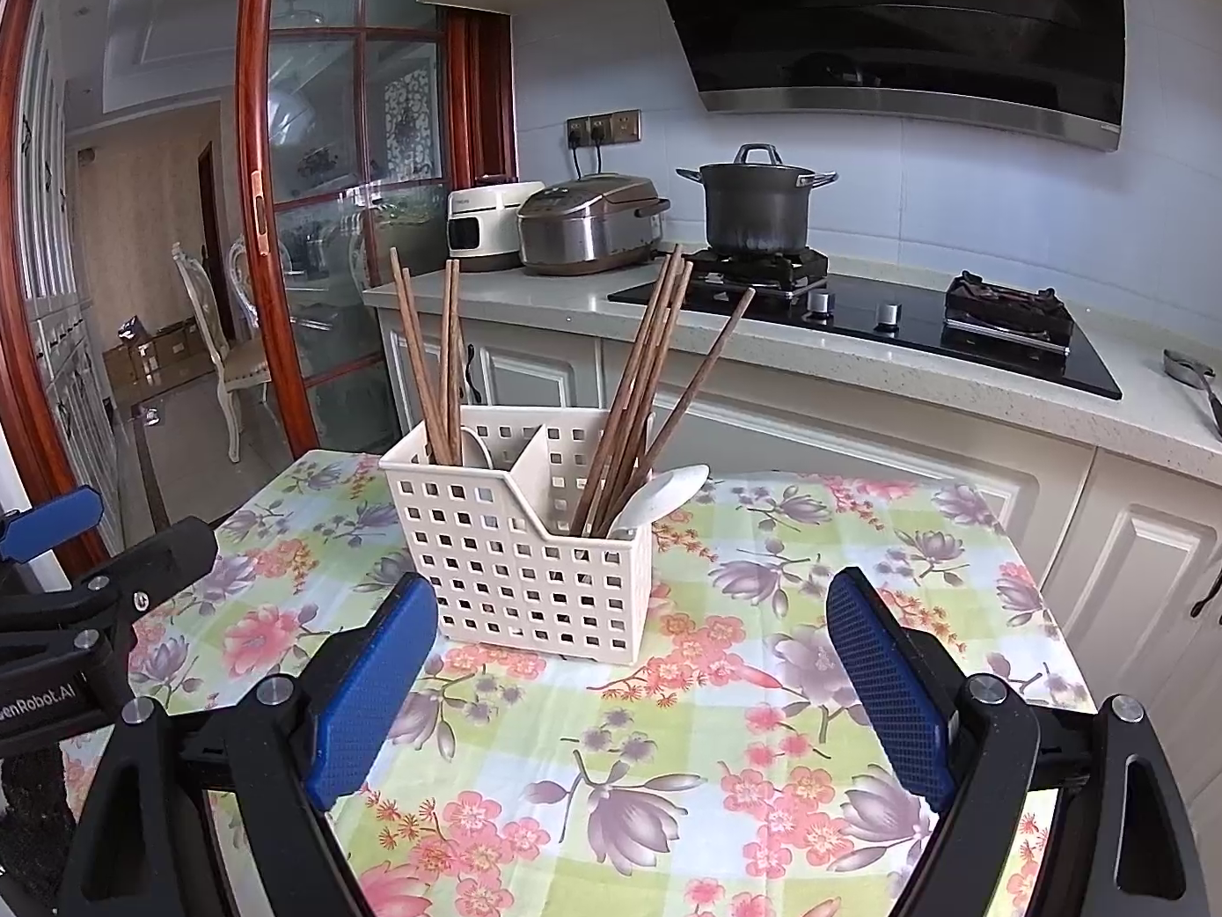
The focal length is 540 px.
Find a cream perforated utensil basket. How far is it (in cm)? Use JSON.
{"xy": [500, 560], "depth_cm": 30.5}
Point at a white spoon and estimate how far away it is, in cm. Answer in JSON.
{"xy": [666, 492], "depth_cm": 28.8}
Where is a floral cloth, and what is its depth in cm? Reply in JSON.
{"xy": [700, 817], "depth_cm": 23.4}
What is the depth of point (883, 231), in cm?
103.6
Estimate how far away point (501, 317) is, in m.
0.967
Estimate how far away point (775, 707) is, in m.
0.299
